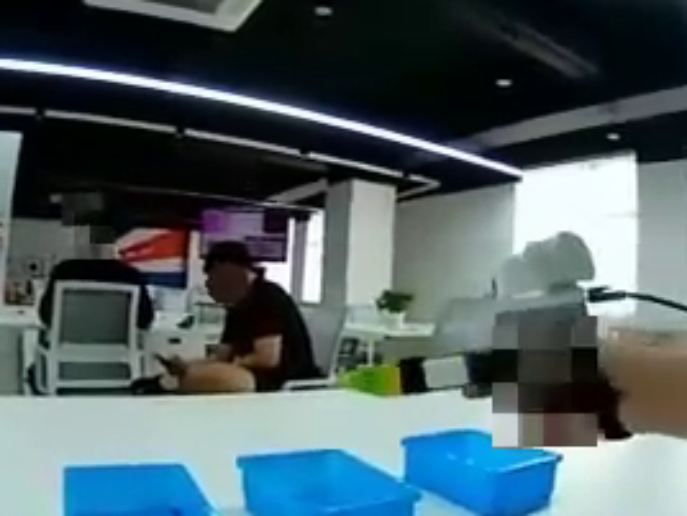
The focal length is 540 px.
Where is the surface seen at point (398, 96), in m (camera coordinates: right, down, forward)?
(0.433, -1.327, 4.295)

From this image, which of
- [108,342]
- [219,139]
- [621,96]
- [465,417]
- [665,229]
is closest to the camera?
[465,417]

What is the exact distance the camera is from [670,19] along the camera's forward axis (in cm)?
266.8

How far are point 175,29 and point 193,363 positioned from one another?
7.079ft

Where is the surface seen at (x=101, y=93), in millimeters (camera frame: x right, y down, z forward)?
(-2143, -1449, 4272)

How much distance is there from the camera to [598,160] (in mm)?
4781

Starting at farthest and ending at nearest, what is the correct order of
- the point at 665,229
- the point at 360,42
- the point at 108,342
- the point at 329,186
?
the point at 329,186 → the point at 665,229 → the point at 360,42 → the point at 108,342

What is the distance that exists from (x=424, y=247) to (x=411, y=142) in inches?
53.10

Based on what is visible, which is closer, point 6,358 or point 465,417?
point 465,417

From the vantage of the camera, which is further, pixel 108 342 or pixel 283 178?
pixel 283 178

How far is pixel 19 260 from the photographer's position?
4.59 metres

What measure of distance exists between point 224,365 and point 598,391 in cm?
209.7

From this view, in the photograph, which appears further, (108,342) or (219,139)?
(219,139)

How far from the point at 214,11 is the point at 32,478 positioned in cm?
266.8

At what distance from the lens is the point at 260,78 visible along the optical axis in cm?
399.5

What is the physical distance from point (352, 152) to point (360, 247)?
3.160 ft

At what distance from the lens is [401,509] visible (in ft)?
1.42

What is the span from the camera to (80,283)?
2.37 meters

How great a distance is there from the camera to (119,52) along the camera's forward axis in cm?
338.7

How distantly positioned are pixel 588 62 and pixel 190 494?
3872 mm

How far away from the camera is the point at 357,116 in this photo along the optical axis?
4680 mm

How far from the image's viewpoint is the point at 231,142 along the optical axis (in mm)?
5182

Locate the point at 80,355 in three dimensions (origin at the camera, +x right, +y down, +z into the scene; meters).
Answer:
(-1.282, 0.447, 2.376)
